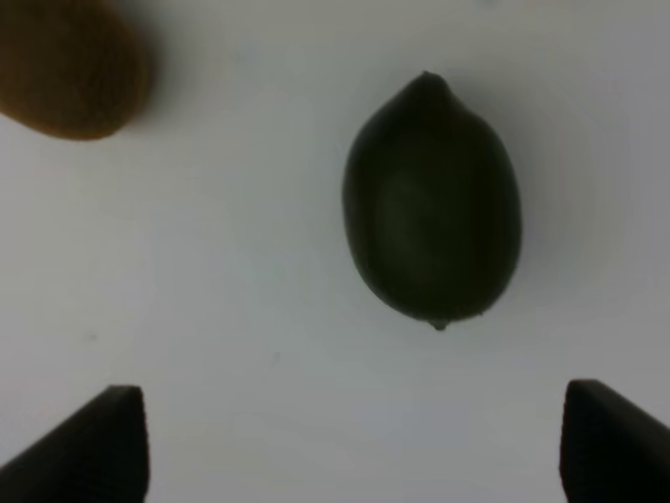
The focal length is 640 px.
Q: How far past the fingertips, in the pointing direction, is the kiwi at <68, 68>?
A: 13 centimeters
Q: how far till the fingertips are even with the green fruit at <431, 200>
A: 9 centimeters
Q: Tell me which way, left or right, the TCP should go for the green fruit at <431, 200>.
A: right
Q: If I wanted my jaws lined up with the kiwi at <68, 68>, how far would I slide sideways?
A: left: 9 centimeters
